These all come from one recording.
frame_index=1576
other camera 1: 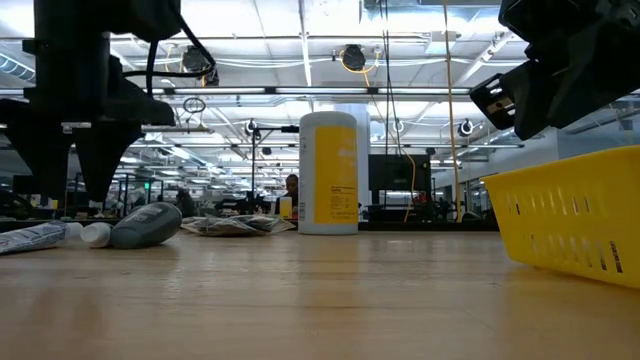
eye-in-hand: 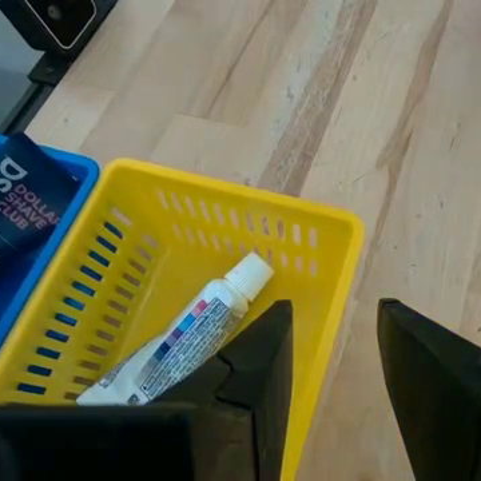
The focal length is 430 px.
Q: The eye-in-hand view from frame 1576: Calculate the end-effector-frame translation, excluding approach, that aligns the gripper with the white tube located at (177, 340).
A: Go 6.0 centimeters left and 4.7 centimeters down.
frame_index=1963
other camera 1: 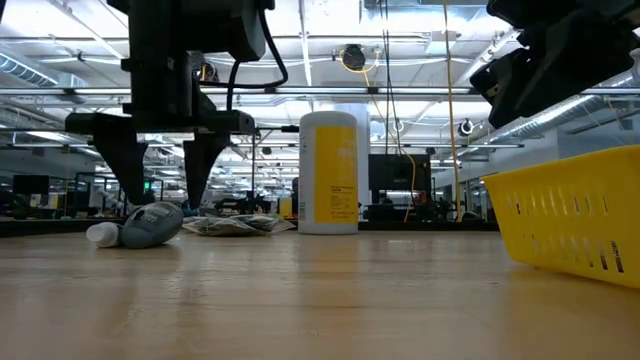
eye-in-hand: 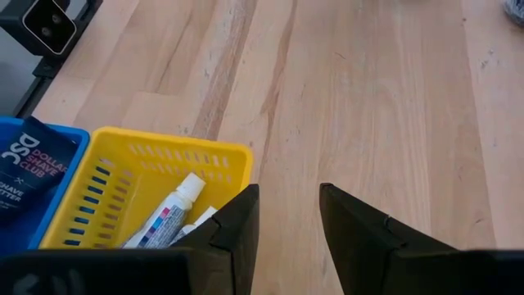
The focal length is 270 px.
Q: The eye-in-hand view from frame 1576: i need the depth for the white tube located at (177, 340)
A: Close to 18.3 centimeters.
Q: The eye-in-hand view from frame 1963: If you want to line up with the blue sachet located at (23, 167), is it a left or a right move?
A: Pretty sure it's left.
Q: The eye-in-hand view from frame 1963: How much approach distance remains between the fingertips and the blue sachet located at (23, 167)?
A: The blue sachet located at (23, 167): 7.0 centimeters.
